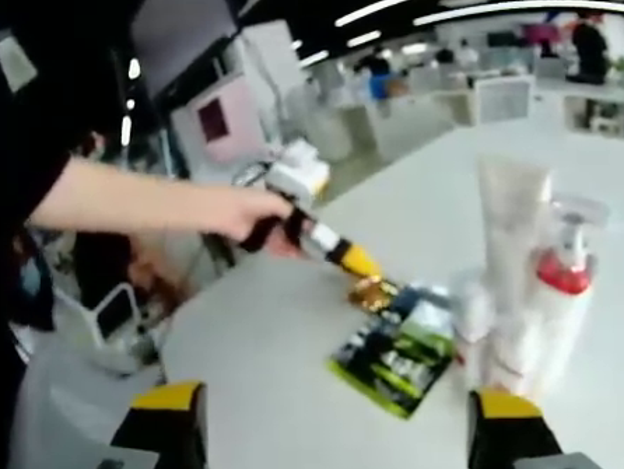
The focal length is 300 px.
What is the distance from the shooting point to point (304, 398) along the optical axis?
10.63 inches

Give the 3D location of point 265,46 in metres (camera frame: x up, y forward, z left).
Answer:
(2.865, 3.847, 0.770)

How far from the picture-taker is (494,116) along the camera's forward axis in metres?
1.429

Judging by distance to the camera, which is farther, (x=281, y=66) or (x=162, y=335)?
(x=281, y=66)

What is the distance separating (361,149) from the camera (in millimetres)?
3546

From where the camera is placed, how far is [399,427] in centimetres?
20.5

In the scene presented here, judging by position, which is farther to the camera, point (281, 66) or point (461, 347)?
point (281, 66)

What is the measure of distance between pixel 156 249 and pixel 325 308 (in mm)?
1459

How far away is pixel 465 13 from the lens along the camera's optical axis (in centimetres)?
319.5

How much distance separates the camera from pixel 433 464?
6.48 inches

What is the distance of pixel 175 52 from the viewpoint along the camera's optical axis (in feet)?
1.986

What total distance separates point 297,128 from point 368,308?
388.6 centimetres

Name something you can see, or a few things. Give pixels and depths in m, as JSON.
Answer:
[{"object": "gold foil sachet", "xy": [372, 294], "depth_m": 0.367}, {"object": "small white bottle", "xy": [474, 310], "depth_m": 0.163}, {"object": "round white table", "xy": [294, 465], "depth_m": 0.204}, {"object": "red-collared pump bottle", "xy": [561, 297], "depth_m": 0.129}, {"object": "tall white tube", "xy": [512, 219], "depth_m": 0.165}, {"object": "flat green-black sachet", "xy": [398, 354], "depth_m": 0.271}]

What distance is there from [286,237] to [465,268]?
238 mm

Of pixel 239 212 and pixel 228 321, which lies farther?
pixel 228 321

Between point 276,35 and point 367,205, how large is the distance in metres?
4.523

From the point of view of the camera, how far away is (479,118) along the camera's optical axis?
4.713ft

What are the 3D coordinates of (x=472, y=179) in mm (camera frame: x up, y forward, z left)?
(123, 567, -342)
